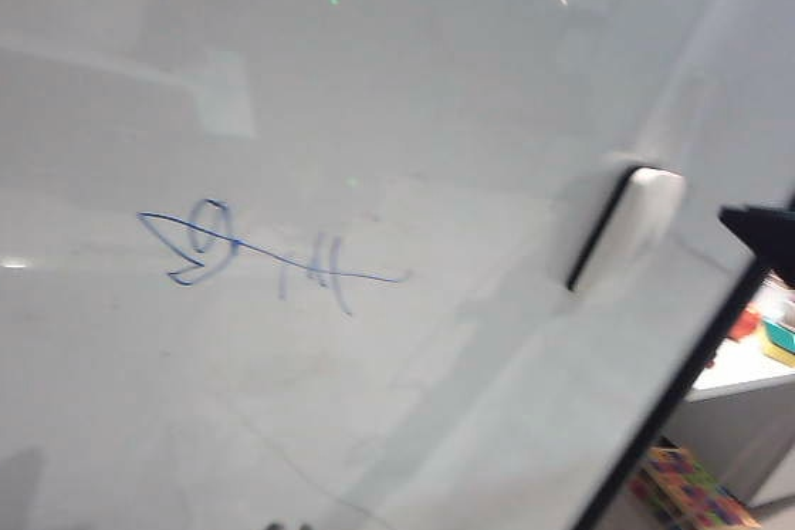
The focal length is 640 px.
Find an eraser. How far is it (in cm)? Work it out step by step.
Location: (626, 218)
Edge pixels: (598, 288), (662, 168)
Size in pixels = √((662 - 598)² + (288 - 168)²) = 136 px
True size ≈ 11.5 cm
Distance from the camera = focal length × true size / size in pixels = 640 × 11.5 / 136 = 54.1 cm
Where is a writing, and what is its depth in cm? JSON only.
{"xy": [270, 255], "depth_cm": 39.3}
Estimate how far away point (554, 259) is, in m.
0.55
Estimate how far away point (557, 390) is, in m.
0.68
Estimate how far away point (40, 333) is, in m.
0.34
